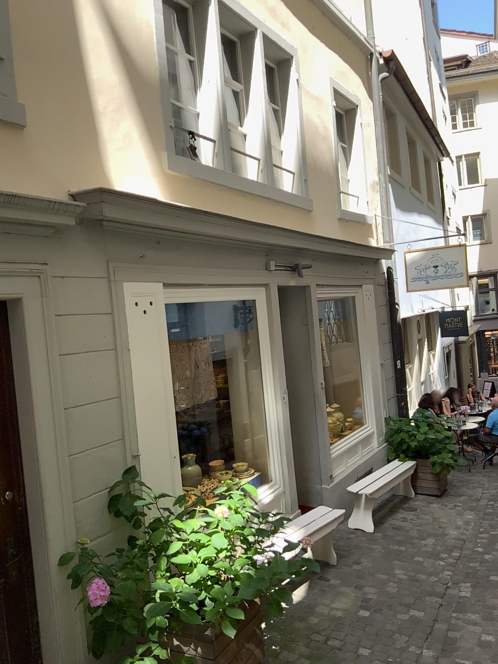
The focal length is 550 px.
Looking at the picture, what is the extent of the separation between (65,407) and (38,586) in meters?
0.97

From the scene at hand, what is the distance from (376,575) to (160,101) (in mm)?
4210

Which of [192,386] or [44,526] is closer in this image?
[44,526]

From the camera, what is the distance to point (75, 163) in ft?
10.9

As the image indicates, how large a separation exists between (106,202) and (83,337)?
32.5 inches

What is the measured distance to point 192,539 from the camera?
293 centimetres

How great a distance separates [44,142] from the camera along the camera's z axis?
313 centimetres

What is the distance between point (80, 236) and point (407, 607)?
356 centimetres

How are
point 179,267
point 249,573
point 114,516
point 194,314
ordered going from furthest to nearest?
point 194,314 > point 179,267 > point 114,516 > point 249,573

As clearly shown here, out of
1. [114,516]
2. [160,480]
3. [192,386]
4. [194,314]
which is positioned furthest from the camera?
[192,386]

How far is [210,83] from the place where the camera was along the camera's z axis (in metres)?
4.69

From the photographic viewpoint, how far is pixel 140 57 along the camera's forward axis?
3.87 metres

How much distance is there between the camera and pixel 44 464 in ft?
9.88

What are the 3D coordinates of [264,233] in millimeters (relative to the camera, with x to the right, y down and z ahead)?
(125, -831, 4758)

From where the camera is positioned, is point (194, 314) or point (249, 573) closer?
point (249, 573)

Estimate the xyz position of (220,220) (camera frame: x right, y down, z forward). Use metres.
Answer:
(-0.23, -0.84, 4.24)

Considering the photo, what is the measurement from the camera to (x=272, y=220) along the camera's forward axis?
4953mm

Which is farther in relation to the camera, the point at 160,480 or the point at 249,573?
the point at 160,480

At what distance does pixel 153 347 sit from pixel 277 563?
161 cm

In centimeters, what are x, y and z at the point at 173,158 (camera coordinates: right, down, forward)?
(-59, -132, 426)

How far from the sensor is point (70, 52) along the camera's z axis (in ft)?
10.9

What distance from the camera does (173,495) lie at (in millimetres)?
3555

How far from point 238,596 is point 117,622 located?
0.67m
